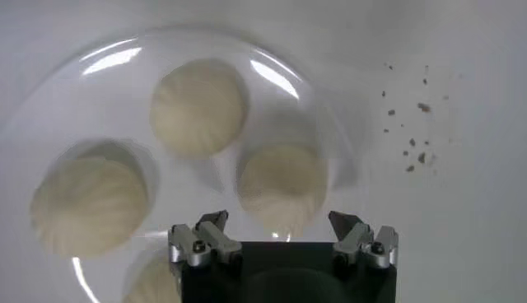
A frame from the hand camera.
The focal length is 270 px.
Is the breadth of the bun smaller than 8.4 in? yes
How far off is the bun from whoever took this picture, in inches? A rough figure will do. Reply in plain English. Close to 10 in.
